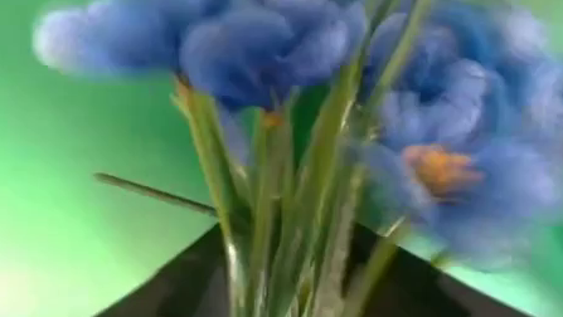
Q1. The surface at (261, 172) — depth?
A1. around 3.7 inches

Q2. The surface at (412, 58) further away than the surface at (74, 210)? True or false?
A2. false

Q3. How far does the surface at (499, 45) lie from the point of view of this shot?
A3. around 3.7 inches

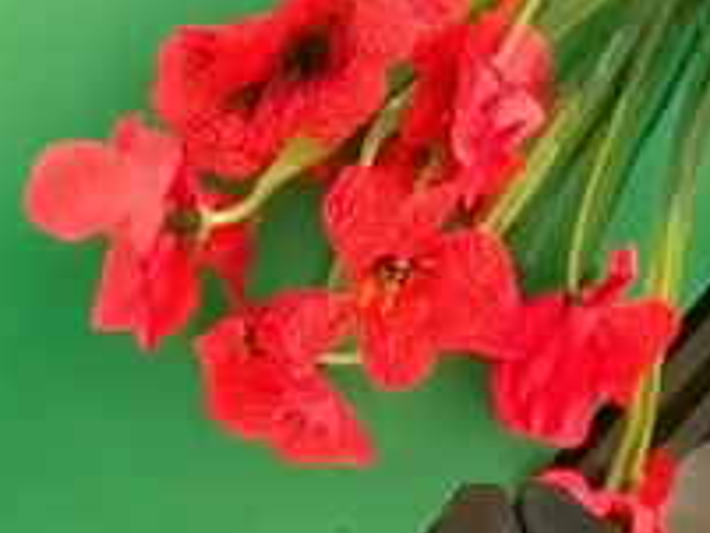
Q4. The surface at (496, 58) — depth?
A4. around 8.1 inches

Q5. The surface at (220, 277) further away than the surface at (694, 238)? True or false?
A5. false

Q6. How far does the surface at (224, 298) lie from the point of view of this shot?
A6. around 8.8 inches

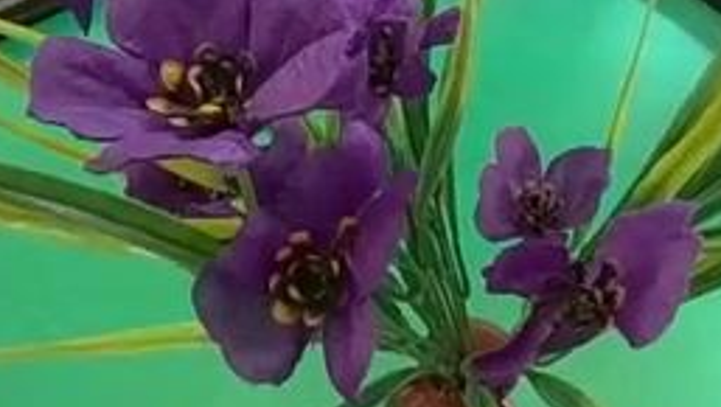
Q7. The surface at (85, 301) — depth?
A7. around 18.4 inches

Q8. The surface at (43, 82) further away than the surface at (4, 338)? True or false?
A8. false

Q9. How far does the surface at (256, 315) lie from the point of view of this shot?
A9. around 4.4 inches

